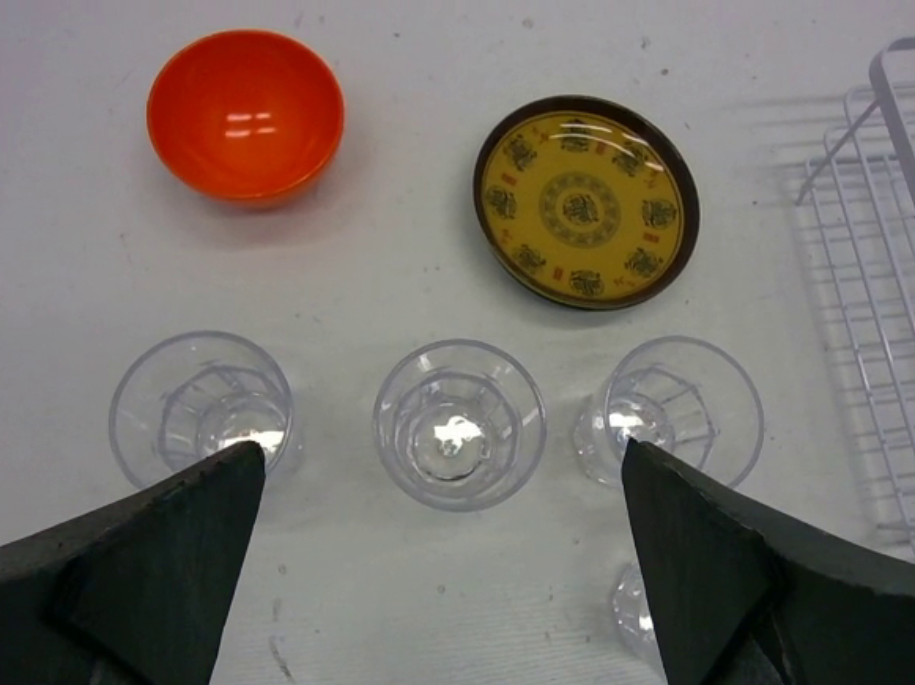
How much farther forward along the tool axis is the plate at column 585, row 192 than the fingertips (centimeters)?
That'd be 28.5 cm.

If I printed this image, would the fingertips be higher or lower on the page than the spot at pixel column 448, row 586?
In the image, the fingertips appear higher than the spot at pixel column 448, row 586.

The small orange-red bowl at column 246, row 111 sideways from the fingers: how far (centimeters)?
I'd say 13.1 cm to the left.

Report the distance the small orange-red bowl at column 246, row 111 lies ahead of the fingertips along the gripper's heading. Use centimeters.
30.2 cm from the fingertips.

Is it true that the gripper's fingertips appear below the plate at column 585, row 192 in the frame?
Yes.

